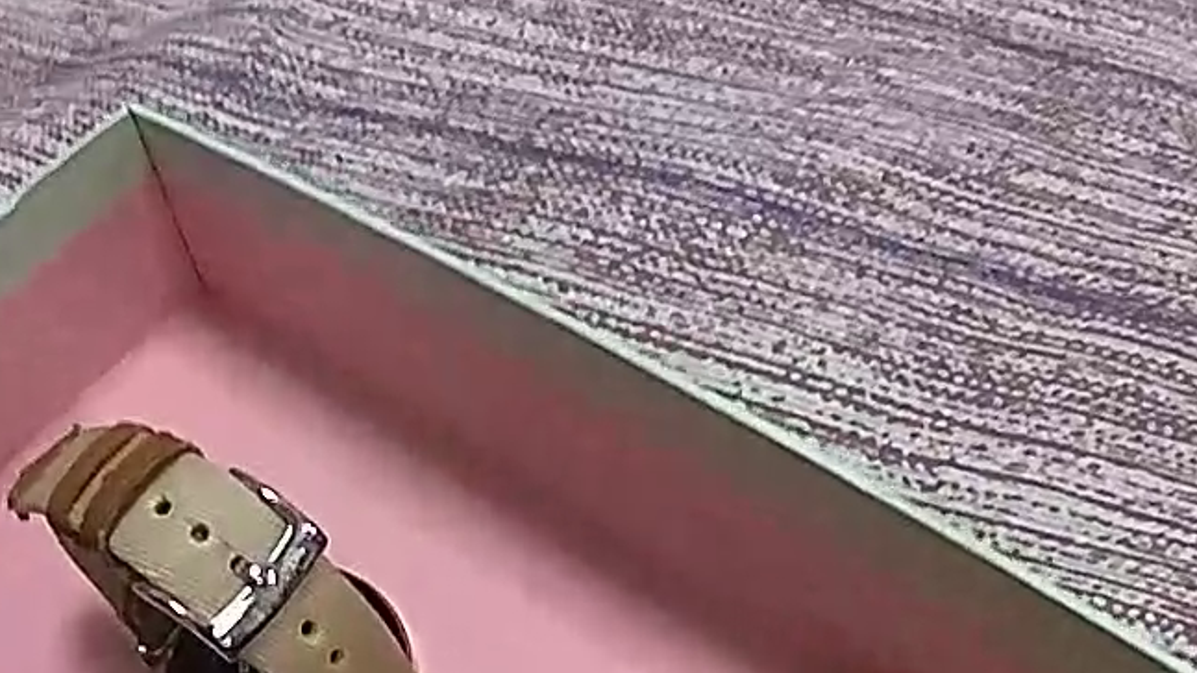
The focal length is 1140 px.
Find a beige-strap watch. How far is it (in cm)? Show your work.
Location: (187, 544)
Opposite edges: (207, 642), (285, 500)
Apparent span = sqrt((285 - 207)^2 + (642 - 500)^2) = 162 px
Actual span ≈ 1.9 cm
Distance = focal length * actual span / apparent span = 1140 * 1.9 / 162 = 13.4 cm
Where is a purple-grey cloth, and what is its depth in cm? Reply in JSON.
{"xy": [1112, 178], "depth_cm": 21.9}
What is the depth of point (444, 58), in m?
0.26
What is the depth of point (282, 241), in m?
0.18
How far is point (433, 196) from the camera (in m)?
0.23
